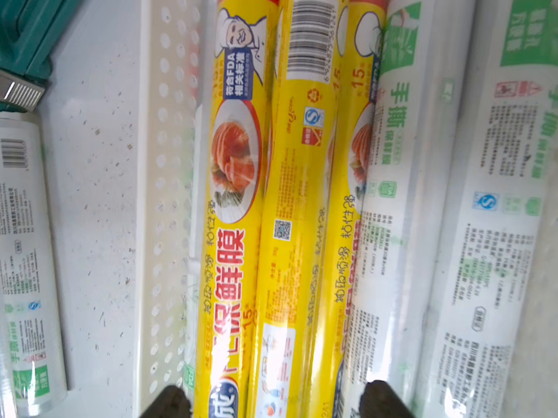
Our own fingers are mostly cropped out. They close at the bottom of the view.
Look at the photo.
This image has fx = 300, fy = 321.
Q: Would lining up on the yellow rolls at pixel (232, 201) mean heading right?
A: no
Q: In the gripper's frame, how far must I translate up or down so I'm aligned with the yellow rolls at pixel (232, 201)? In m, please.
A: 0.020 meters up
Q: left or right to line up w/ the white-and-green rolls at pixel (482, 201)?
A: right
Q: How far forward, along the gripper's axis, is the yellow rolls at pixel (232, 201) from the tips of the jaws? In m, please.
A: roughly 0.114 meters
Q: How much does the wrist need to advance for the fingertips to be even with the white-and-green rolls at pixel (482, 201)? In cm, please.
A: roughly 9.5 centimeters
